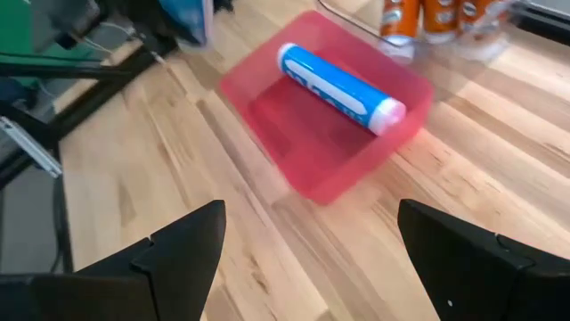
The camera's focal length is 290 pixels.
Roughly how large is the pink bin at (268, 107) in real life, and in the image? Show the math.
Actual size ≈ 20.8 cm
Edges: (265, 148), (384, 54)
Size in the image = sqrt((384 - 265)^2 + (148 - 54)^2) = 152 px
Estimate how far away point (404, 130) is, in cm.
33.1
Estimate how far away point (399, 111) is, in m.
0.341
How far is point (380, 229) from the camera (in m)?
0.327
